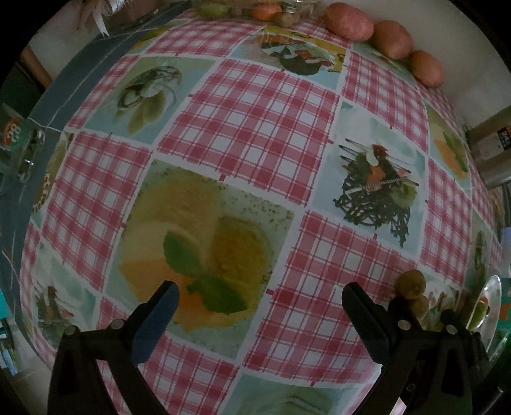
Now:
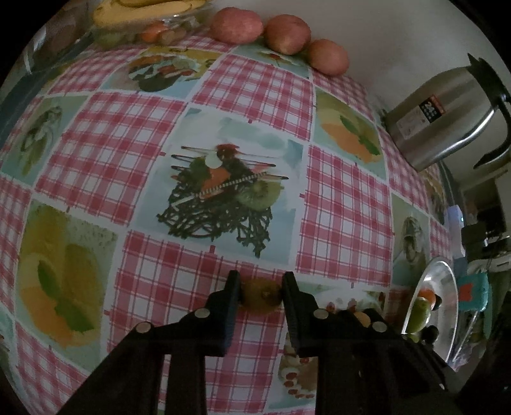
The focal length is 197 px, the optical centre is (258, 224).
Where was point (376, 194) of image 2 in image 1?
[464, 207]
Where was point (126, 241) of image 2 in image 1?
[303, 221]
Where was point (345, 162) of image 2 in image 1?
[448, 177]
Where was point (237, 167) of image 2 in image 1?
[388, 168]
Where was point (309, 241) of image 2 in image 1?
[428, 239]
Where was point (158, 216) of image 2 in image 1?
[335, 201]
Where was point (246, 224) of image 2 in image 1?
[396, 219]
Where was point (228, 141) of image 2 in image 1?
[379, 143]
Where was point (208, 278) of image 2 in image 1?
[369, 261]
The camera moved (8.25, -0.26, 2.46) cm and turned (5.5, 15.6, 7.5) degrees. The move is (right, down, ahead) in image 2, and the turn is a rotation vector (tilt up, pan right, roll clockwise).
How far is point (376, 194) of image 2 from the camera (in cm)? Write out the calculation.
Match in image 1: (464, 207)
Lens distortion: too large to triangulate
Depth by eye ~ 19.2 cm
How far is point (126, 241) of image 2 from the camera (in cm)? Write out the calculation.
Match in image 1: (303, 221)
Lens distortion: too large to triangulate
Depth by eye ~ 10.9 cm
